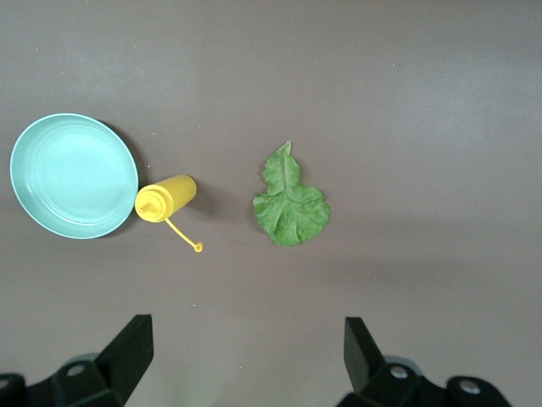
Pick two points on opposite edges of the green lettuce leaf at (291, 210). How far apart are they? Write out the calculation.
Physical size ≈ 14.1 cm
Edges: (265, 166), (308, 238)
Apparent size = √((308 - 265)² + (238 - 166)²) = 84 px
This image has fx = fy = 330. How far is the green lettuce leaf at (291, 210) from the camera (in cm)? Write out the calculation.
Distance = focal length · physical size / apparent size = 330 · 14.1 / 84 = 55.4 cm
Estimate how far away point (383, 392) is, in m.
0.095
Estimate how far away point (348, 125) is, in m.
0.522
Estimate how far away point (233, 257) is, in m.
0.568
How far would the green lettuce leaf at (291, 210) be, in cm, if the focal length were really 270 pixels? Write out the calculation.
Distance = focal length · physical size / apparent size = 270 · 14.1 / 84 = 45.3 cm
